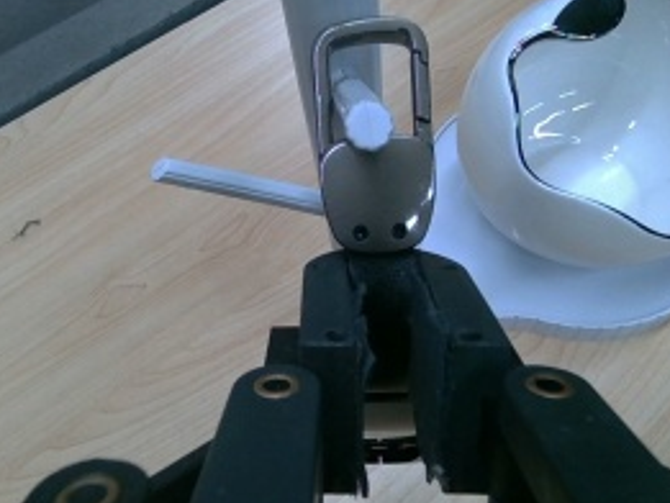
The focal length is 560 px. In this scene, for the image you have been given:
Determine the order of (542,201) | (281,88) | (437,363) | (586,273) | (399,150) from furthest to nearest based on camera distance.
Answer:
(281,88) → (586,273) → (542,201) → (399,150) → (437,363)

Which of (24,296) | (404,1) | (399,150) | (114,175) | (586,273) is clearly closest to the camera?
(399,150)

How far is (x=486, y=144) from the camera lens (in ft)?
0.820

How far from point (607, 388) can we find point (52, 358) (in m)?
0.293

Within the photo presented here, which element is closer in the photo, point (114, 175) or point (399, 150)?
point (399, 150)

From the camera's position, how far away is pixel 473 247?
306mm

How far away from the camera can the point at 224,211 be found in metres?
0.347

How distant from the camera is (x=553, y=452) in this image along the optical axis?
0.059 meters

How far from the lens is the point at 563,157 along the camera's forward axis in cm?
32.3

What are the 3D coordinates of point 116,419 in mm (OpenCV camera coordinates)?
(-113, 87, 283)

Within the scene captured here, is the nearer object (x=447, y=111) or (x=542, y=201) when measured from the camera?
(x=542, y=201)

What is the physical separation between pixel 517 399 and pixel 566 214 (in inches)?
7.27

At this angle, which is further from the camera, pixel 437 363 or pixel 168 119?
pixel 168 119

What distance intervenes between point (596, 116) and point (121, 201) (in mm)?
289

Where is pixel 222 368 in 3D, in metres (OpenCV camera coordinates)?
(-0.060, 0.062, 0.294)

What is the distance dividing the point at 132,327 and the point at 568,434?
28.6cm

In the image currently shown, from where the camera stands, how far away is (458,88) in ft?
1.271

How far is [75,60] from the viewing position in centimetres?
139.1

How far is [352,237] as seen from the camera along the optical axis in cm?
12.1

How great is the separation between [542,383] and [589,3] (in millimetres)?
225

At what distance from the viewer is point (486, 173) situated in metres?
0.256

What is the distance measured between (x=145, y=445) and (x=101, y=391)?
0.040 meters

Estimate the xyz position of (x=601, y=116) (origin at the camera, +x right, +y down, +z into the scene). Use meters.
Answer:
(0.147, -0.074, 0.312)
